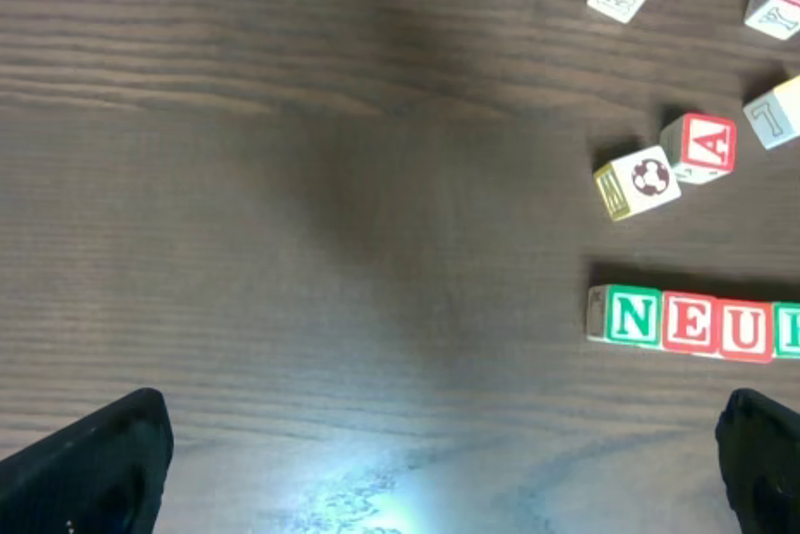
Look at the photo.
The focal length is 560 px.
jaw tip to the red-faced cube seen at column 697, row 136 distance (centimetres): 26.7
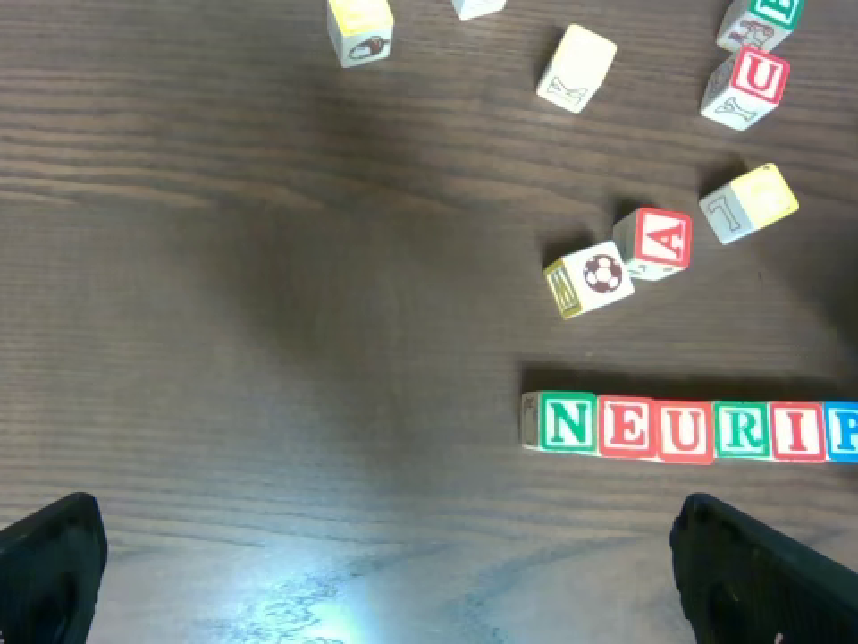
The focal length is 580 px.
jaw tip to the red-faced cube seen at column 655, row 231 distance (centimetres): 26.7
